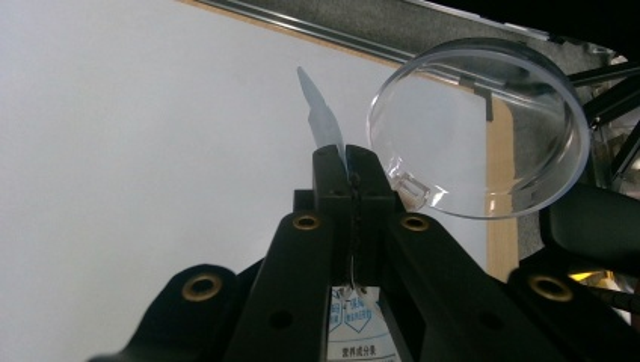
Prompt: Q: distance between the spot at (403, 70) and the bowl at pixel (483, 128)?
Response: 24.6 cm.

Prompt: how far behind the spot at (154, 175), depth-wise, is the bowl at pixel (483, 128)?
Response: 8.1 cm.

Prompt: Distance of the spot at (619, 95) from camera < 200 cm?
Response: Yes.

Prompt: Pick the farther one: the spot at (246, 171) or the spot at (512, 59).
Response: The spot at (246, 171).

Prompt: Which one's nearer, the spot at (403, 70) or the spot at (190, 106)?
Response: The spot at (403, 70).

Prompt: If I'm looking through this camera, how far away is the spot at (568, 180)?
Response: 11.6 cm.

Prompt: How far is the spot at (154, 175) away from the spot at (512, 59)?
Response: 24.1 cm.

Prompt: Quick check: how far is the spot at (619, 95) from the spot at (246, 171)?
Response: 157.1 cm.

